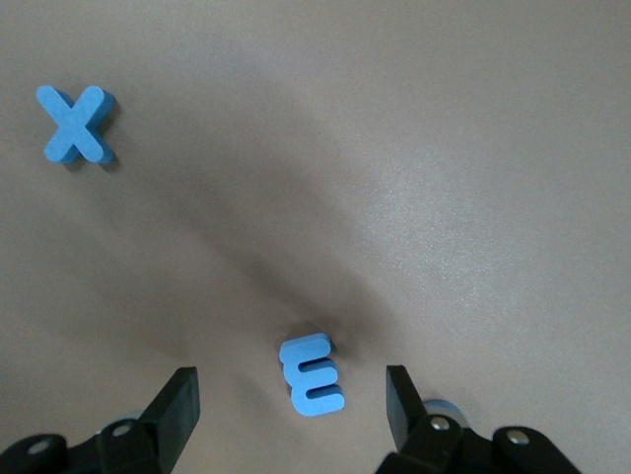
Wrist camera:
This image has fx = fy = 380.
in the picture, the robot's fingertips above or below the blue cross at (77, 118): below
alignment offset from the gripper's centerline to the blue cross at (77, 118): 9 cm left; 11 cm up
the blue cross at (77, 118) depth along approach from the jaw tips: 1 cm
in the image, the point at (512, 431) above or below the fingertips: below
